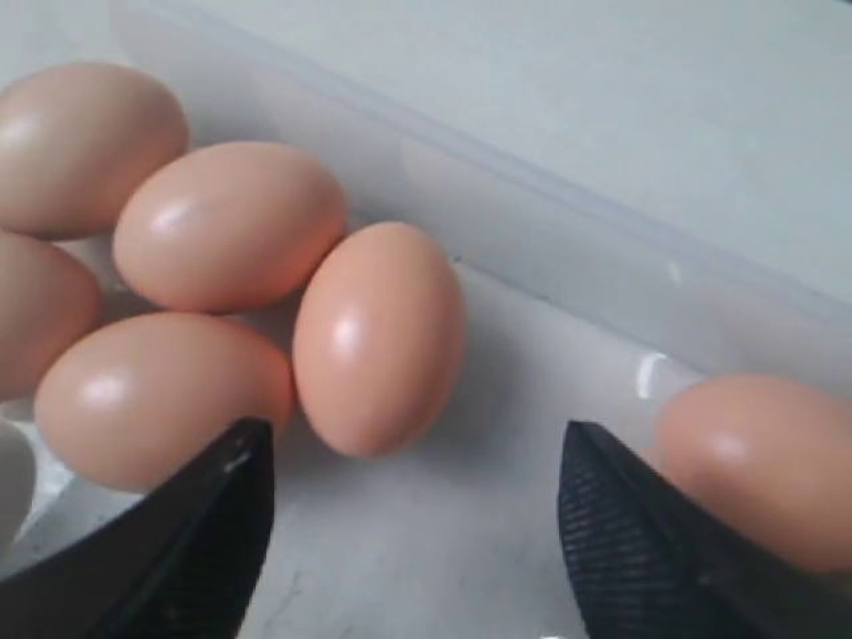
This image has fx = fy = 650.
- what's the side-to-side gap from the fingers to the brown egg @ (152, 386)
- 0.058 meters to the left
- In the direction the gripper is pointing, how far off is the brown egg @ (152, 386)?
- about 0.027 meters
